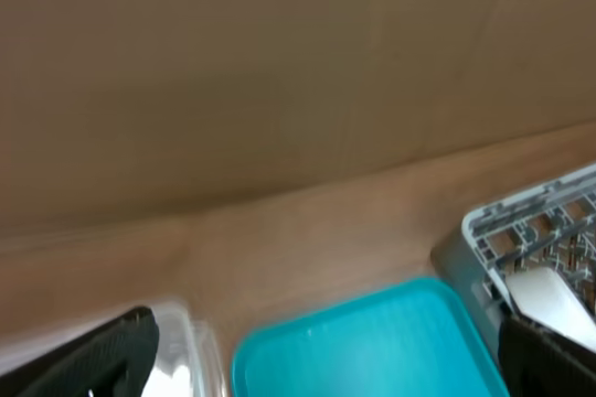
the teal tray at pixel (391, 345) axial distance ahead of gripper: 25 centimeters.
the teal tray at pixel (391, 345) lateral position vs fingertips: Right 8 centimeters.
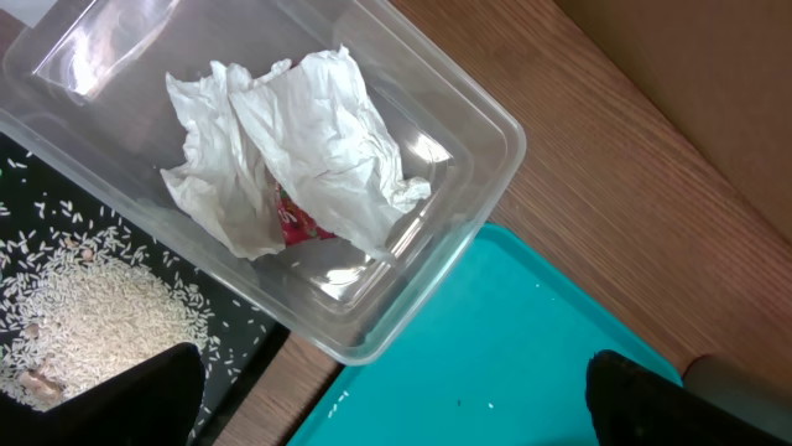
the teal tray at pixel (474, 382) axial distance ahead of gripper: 19 centimeters.
the teal tray at pixel (474, 382) lateral position vs fingertips: Right 7 centimeters.
